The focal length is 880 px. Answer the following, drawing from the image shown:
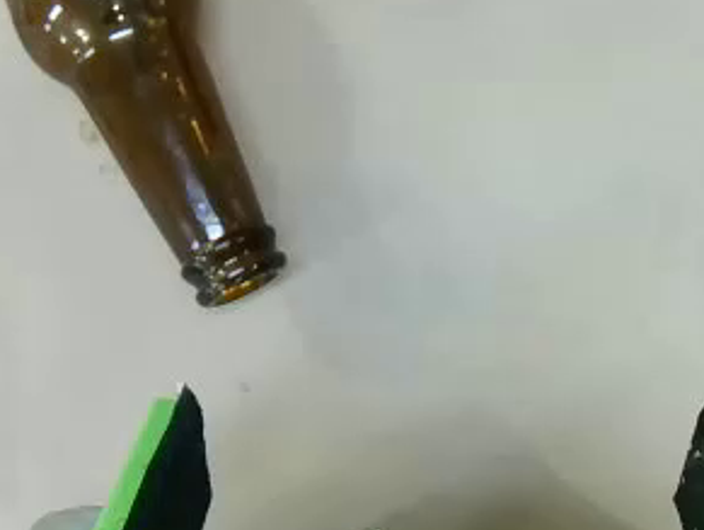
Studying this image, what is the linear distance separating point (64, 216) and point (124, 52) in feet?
0.186

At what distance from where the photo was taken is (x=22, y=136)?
10.29 inches

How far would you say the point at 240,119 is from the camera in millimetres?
258

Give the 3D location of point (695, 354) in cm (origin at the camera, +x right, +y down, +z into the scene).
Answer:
(10.0, 2.7, 24.2)

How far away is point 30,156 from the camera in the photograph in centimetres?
26.1

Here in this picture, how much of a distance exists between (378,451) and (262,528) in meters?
0.040

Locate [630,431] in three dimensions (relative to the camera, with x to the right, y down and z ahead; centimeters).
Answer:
(8.0, 4.9, 24.1)

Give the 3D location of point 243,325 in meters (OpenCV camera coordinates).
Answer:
(-0.031, 0.018, 0.251)

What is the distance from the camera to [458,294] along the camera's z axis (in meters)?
0.249

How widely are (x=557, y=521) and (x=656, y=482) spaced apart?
0.102 ft

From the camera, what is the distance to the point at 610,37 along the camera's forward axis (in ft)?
0.834

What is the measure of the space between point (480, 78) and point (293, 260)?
77 millimetres

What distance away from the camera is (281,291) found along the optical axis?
9.93 inches

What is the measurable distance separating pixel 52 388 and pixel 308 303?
3.23 inches

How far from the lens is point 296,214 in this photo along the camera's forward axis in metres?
0.254

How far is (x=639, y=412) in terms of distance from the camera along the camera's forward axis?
0.242 m

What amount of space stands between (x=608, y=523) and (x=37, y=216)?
193mm

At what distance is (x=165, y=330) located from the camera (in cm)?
25.2
